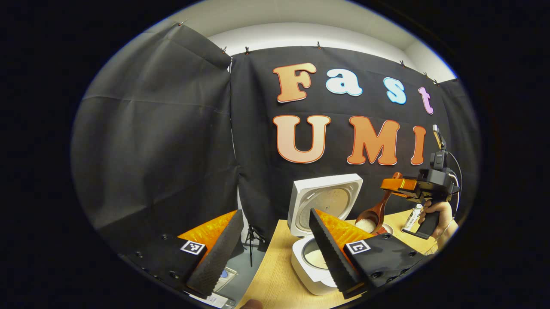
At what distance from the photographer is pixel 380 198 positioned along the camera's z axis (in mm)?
636

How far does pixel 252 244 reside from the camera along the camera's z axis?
97.7cm

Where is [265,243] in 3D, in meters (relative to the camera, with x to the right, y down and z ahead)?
(-0.074, 0.859, 0.938)

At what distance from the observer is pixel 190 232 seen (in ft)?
0.277

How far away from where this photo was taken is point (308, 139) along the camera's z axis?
73.1 cm

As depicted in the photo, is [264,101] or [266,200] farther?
[266,200]

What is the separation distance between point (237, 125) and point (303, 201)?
2.282ft

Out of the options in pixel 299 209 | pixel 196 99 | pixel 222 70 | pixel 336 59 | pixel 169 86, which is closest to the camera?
pixel 299 209

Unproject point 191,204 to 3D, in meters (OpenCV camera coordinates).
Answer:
(-0.365, 0.251, 0.487)

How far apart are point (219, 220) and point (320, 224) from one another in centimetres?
9.9

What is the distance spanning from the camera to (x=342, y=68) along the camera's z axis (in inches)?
24.28

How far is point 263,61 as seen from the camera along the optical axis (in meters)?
0.747

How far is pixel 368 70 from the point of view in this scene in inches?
22.36

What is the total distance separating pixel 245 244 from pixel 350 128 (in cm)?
136.0

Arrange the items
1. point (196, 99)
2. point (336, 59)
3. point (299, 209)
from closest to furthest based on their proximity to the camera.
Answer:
point (299, 209), point (196, 99), point (336, 59)

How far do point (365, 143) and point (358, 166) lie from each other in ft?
0.502

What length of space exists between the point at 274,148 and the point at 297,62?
26.41 inches

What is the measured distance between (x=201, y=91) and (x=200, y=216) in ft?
2.324

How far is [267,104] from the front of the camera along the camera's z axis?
780 mm

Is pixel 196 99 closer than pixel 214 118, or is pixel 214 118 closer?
pixel 196 99

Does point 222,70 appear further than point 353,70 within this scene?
Yes

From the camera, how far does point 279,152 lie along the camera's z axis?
2.578ft

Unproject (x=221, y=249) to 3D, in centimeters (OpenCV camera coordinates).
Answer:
(-4.0, 8.3, 7.5)
